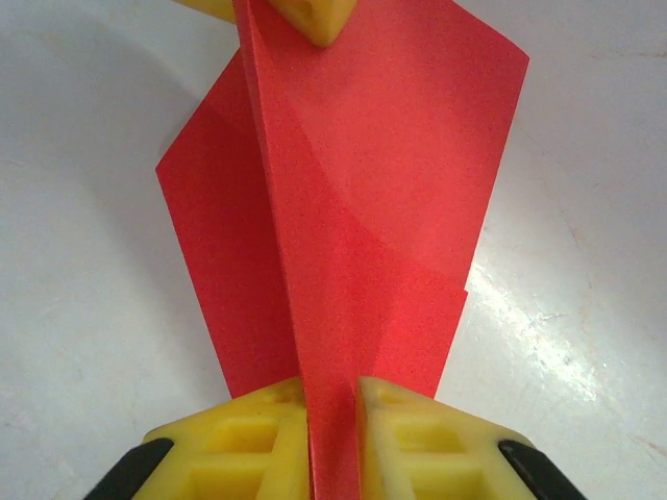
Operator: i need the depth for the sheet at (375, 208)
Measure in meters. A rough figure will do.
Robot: That's 0.12 metres.
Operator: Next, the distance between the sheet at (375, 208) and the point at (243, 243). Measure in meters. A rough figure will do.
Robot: Estimated: 0.04 metres.
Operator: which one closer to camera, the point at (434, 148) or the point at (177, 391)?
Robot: Pretty sure it's the point at (177, 391).
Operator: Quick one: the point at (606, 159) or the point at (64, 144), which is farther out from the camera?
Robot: The point at (606, 159) is deeper.
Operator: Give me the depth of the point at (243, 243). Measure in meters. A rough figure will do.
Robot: Somewhere near 0.11 metres.
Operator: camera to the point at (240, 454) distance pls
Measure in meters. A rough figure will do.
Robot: 0.06 metres or so.
